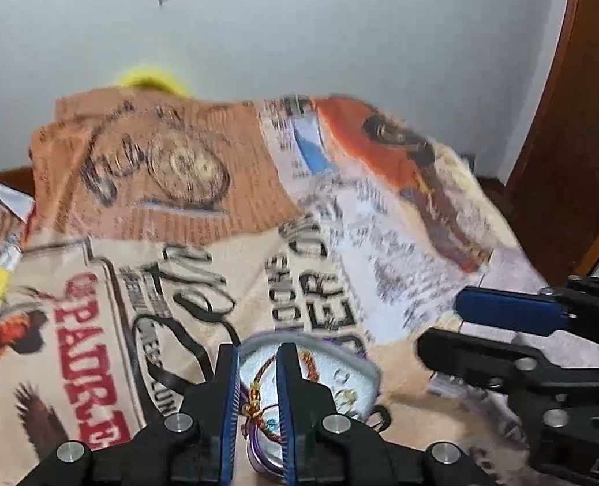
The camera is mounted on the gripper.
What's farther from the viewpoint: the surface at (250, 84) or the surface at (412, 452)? The surface at (250, 84).
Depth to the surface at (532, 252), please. Approx. 1.79m.
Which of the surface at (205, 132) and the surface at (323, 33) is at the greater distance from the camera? The surface at (323, 33).
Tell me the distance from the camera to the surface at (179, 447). Approx. 0.07m.
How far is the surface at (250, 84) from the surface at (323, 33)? Approx. 0.36m.
